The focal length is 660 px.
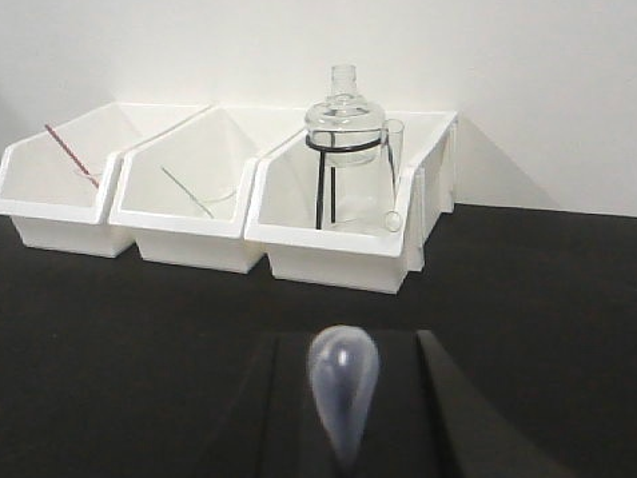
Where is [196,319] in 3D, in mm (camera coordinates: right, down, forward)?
(-109, 73, 606)

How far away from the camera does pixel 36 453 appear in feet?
1.57

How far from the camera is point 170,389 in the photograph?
525mm

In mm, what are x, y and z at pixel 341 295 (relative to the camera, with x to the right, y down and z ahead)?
(22, 53, 615)

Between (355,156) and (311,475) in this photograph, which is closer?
(311,475)

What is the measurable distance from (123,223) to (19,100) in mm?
416

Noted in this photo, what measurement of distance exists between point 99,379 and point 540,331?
0.36 m

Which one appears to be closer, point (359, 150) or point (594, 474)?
point (594, 474)

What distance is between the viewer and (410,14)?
68.8 centimetres

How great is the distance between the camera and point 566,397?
1.541 feet

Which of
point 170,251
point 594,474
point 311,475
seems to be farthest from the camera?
point 170,251

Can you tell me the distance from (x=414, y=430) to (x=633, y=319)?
51.3 centimetres

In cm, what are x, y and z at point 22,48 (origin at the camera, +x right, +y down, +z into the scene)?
(-40.6, -26.2, 91.8)

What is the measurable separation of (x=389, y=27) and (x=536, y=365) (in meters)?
0.39

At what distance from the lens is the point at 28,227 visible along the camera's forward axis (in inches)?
29.68

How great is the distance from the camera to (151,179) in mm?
715

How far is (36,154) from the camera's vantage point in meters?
0.77

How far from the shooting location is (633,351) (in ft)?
1.66

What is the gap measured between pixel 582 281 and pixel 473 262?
102 mm

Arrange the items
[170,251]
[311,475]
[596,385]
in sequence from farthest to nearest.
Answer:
[170,251] > [596,385] > [311,475]

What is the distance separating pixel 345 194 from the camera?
645mm

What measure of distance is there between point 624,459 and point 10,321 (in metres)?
0.53

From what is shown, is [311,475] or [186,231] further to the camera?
[186,231]
